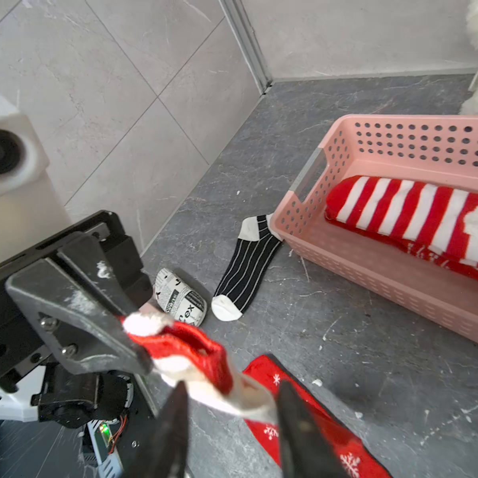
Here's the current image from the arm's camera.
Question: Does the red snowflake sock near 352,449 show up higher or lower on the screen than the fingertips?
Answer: Lower.

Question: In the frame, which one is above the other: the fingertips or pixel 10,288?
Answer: Pixel 10,288.

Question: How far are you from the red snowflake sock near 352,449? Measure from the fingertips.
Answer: ~3.8 cm.

